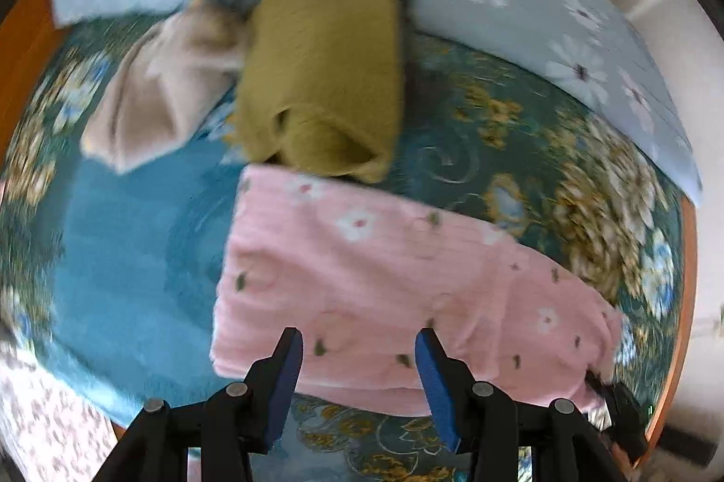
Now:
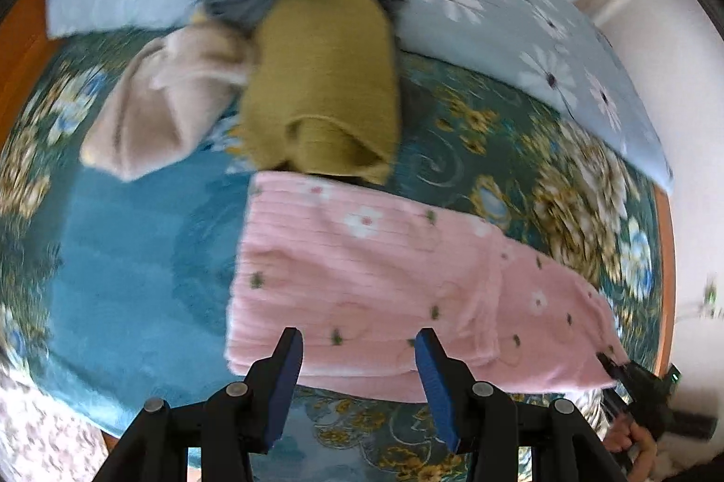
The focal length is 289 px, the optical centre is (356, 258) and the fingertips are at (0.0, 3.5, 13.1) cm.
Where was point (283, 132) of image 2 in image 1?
[271, 124]
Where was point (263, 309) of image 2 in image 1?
[246, 312]
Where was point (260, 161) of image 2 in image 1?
[253, 152]
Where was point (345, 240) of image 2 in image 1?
[335, 243]
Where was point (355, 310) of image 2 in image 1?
[342, 319]
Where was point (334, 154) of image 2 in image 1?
[322, 151]
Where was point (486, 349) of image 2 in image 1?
[484, 370]
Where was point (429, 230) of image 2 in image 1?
[430, 236]
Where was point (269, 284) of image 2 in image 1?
[253, 287]
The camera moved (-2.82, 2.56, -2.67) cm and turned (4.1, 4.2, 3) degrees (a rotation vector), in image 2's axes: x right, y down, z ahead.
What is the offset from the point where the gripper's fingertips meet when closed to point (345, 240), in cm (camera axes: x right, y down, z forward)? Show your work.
In image 1: (335, 243)
Lens distortion: small
Without the rotation = (335, 243) rotated by (-4.1, -4.2, -3) degrees = (313, 265)
Shift in x = 313 − 345 = -32 px
Pixels from centre = 313 − 356 = -43 px
Depth = (focal length × move right − pixels from centre × move ahead) / shift = (289 × (-2.82) − (-43) × (-2.67)) / (-32) = (-814.98 − 114.81) / (-32) = -929.79 / (-32) = 29.1 cm
Right of the camera = (x − centre x) × depth / focal length = (345 − 356) × 29.1 / 289 = -1.1 cm
Down from the camera = (y − centre y) × depth / focal length = (240 − 258) × 29.1 / 289 = -1.8 cm
Offset = (right, down, depth) − fingertips = (-1.1, -1.8, 29.1) − (0.0, 3.5, 13.1) = (-1.1, -5.3, 16.0) cm
Between the fingers? no
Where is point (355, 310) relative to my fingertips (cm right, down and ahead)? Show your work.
In image 1: (342, 319)
Lens distortion: small
Without the rotation = (342, 319) rotated by (-4.1, -4.2, -3) degrees = (324, 343)
Shift in y = 343 − 310 = 33 px
Pixels from centre = 343 − 258 = 85 px
Depth = (focal length × move down − pixels from centre × move ahead) / shift = (289 × 2.56 − 85 × (-2.67)) / 33 = (739.84 − (-226.95)) / 33 = 966.79 / 33 = 29.3 cm
Right of the camera = (x − centre x) × depth / focal length = (355 − 356) × 29.3 / 289 = -0.1 cm
Down from the camera = (y − centre y) × depth / focal length = (310 − 258) × 29.3 / 289 = 5.3 cm
Offset = (right, down, depth) − fingertips = (-0.1, 5.3, 29.3) − (0.0, 3.5, 13.1) = (-0.1, 1.8, 16.2) cm
Between the fingers? no
